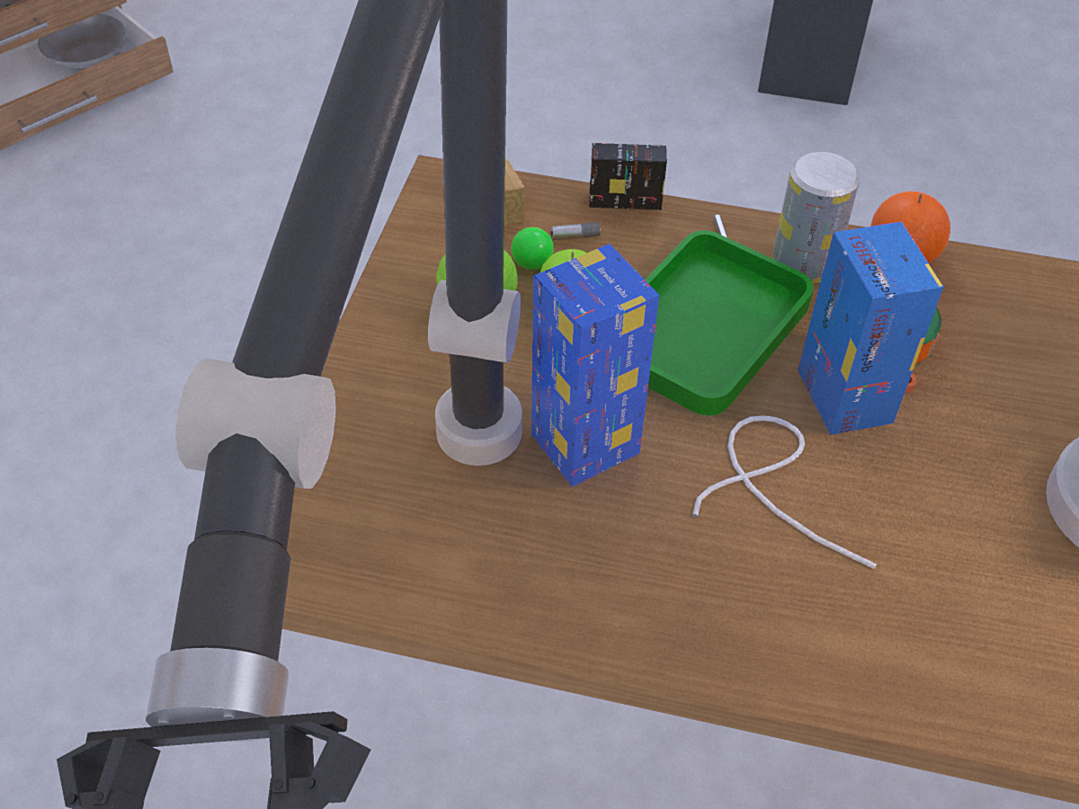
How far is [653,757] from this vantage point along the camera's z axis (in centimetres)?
169.0

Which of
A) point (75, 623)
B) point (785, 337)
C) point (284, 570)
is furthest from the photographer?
point (75, 623)

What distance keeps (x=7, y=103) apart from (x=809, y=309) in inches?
74.47

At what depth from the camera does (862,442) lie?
3.650ft

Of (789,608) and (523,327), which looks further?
(523,327)

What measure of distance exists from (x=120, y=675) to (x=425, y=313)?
876mm

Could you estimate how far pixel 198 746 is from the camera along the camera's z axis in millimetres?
1691

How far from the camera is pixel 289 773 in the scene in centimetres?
52.3

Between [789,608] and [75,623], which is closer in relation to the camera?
[789,608]

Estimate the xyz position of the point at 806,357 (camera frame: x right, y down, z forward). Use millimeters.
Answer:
(248, -44, 1142)

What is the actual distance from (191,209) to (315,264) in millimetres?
1895

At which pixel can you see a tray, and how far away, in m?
(719, 319), 1.207 m

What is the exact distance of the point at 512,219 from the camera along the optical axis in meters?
1.293

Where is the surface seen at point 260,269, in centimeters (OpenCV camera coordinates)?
(-52.5, -25.4, 230.7)

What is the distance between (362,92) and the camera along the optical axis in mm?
652

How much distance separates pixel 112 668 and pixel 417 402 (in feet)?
2.924

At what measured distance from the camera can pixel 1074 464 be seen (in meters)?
1.055

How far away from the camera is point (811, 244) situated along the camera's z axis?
1.200 metres
